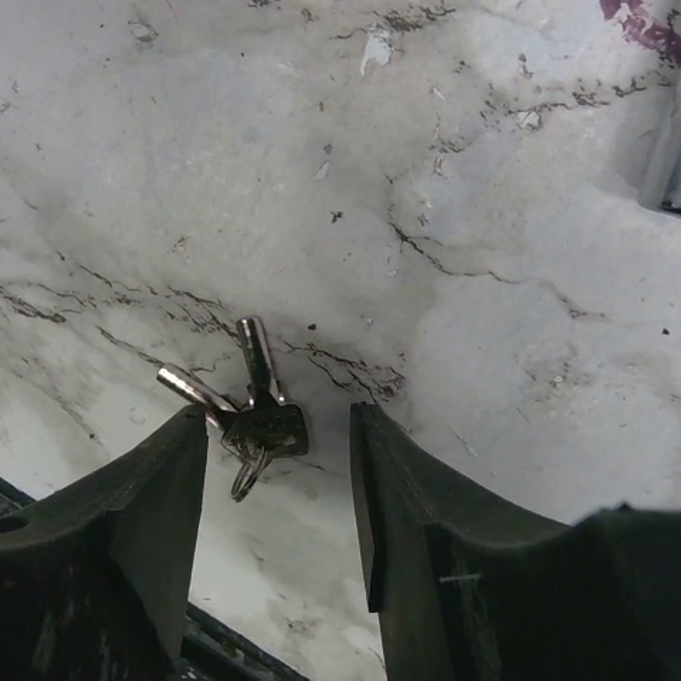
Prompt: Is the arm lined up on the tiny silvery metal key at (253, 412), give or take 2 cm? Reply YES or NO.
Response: YES.

